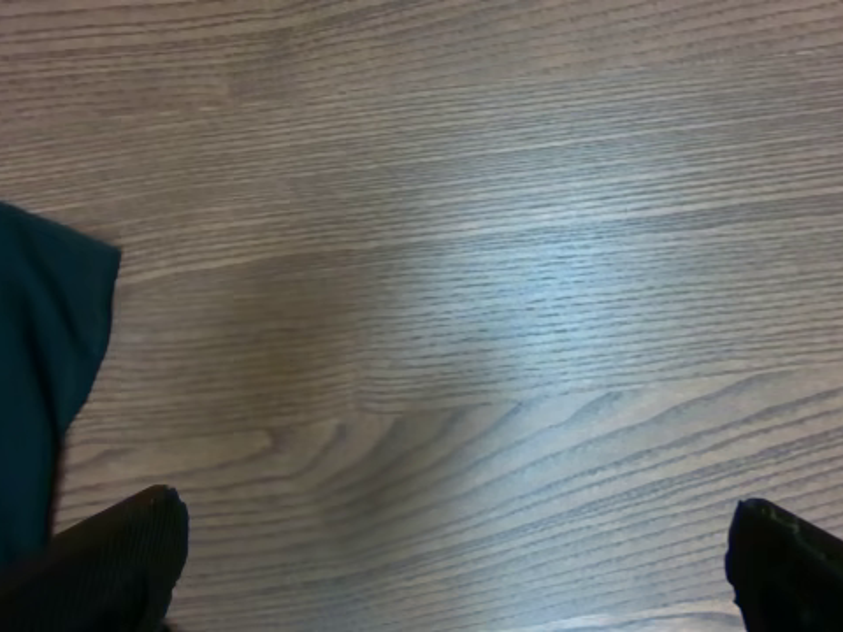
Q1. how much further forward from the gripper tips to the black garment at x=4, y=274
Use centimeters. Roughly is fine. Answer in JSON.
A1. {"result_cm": 19}

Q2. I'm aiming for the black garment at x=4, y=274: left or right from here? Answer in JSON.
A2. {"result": "left"}

